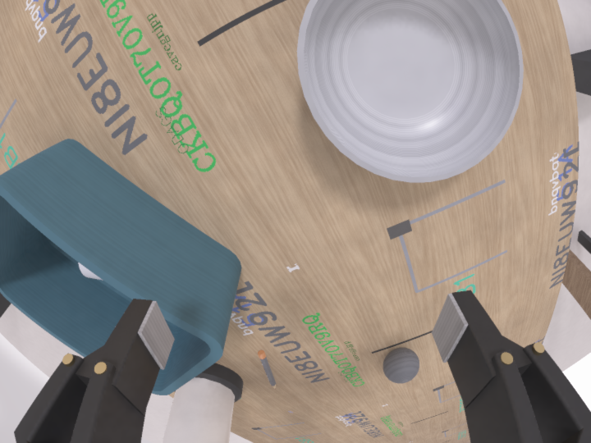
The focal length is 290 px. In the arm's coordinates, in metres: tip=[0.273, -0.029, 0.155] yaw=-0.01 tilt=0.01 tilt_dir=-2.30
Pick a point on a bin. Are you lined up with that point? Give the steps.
Bin: pixel (115, 252)
Going straight down, the gripper lands at: (300, 199)
Offset right in the image: about -0.103 m
Offset up in the image: about 0.003 m
Image right, in the arm's axes = (cos(yaw), sin(yaw)) = (cos(-0.01), sin(-0.01)) = (1.000, -0.010)
Image up, in the arm's axes = (-sin(yaw), cos(yaw)) = (0.010, 1.000)
Move = offset right * image right + offset up * image up = -0.103 * (1.000, -0.010) + 0.003 * (0.010, 1.000) = (-0.103, 0.004) m
Target = tip + move = (0.273, -0.029) + (-0.103, 0.004) = (0.170, -0.025) m
Length of the move = sqrt((-0.103)^2 + 0.004^2) = 0.103 m
Lined up (within 0.02 m)? 0.103 >= 0.02, so no
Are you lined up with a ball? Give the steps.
Ball: pixel (400, 365)
Going straight down, the gripper lands at: (300, 199)
Offset right in the image: about 0.096 m
Offset up in the image: about -0.168 m
Image right, in the arm's axes = (cos(yaw), sin(yaw)) = (cos(-0.01), sin(-0.01)) = (1.000, -0.010)
Image up, in the arm's axes = (-sin(yaw), cos(yaw)) = (0.010, 1.000)
Move = offset right * image right + offset up * image up = 0.096 * (1.000, -0.010) + (-0.168) * (0.010, 1.000) = (0.094, -0.169) m
Target = tip + move = (0.273, -0.029) + (0.094, -0.169) = (0.367, -0.198) m
Length of the move = sqrt(0.094^2 + (-0.169)^2) = 0.193 m
Lined up (within 0.02 m)? 0.193 >= 0.02, so no
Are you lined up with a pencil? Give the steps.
Pencil: pixel (267, 367)
Going straight down, the gripper lands at: (300, 199)
Offset right in the image: about -0.041 m
Offset up in the image: about -0.197 m
Image right, in the arm's axes = (cos(yaw), sin(yaw)) = (cos(-0.01), sin(-0.01)) = (1.000, -0.010)
Image up, in the arm's axes = (-sin(yaw), cos(yaw)) = (0.010, 1.000)
Move = offset right * image right + offset up * image up = -0.041 * (1.000, -0.010) + (-0.197) * (0.010, 1.000) = (-0.043, -0.197) m
Target = tip + move = (0.273, -0.029) + (-0.043, -0.197) = (0.230, -0.226) m
Length of the move = sqrt((-0.043)^2 + (-0.197)^2) = 0.202 m
Lined up (within 0.02 m)? 0.202 >= 0.02, so no
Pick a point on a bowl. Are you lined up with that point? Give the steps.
Bowl: pixel (411, 81)
Going straight down, the gripper lands at: (300, 199)
Offset right in the image: about 0.066 m
Offset up in the image: about 0.078 m
Image right, in the arm's axes = (cos(yaw), sin(yaw)) = (cos(-0.01), sin(-0.01)) = (1.000, -0.010)
Image up, in the arm's axes = (-sin(yaw), cos(yaw)) = (0.010, 1.000)
Move = offset right * image right + offset up * image up = 0.066 * (1.000, -0.010) + 0.078 * (0.010, 1.000) = (0.067, 0.077) m
Target = tip + move = (0.273, -0.029) + (0.067, 0.077) = (0.340, 0.048) m
Length of the move = sqrt(0.067^2 + 0.077^2) = 0.102 m
Lined up (within 0.02 m)? 0.102 >= 0.02, so no
